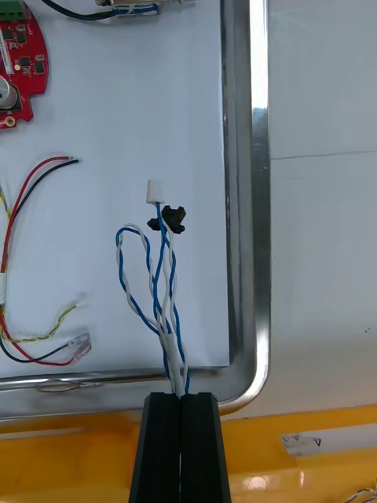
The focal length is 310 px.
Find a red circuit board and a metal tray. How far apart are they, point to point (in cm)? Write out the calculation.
Red circuit board: at (23, 56), depth ≈ 19.3 cm
Metal tray: at (243, 30), depth ≈ 17.8 cm
Gap in the image plane ≈ 13.6 cm
Depth gap = 19.3 - 17.8 = 1.5 cm
Total distance = sqrt(gap in the image plane^2 + depth gap^2) = sqrt(13.6^2 + 1.5^2) = 13.7 cm
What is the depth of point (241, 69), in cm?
18.8
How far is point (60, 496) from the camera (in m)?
0.187
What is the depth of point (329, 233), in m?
0.231
